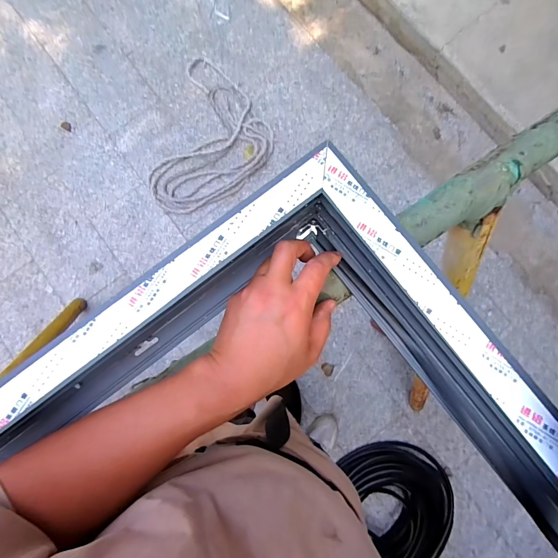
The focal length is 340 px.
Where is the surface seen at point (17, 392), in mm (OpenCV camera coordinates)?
(-225, 97, 295)

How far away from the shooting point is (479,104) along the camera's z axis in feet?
4.963

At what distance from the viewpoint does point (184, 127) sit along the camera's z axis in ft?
5.267

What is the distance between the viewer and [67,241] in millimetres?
1494

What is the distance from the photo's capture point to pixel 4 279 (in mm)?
1449

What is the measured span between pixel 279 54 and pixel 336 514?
6.162 feet

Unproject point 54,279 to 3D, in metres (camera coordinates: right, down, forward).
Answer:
(-0.957, 0.003, 1.459)

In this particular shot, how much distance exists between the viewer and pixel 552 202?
1.505 m

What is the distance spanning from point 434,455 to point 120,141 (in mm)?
1933

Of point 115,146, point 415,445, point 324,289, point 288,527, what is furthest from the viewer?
point 115,146

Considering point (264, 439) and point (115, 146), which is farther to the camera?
point (115, 146)

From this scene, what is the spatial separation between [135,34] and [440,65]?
1486mm

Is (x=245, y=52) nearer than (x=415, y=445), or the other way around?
(x=415, y=445)

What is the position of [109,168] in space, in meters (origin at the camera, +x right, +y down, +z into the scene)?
(-0.774, -0.502, 1.561)

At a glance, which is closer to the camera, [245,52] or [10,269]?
[10,269]

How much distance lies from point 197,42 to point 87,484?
1.956 meters

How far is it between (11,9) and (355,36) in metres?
1.720

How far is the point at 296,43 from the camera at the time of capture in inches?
66.08

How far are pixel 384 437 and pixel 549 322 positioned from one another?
86.2 centimetres

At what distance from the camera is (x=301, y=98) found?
64.09 inches

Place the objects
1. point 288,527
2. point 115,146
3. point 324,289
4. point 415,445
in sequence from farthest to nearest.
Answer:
1. point 115,146
2. point 415,445
3. point 324,289
4. point 288,527

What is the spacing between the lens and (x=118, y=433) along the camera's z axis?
0.291 meters

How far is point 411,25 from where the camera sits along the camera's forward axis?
62.95 inches
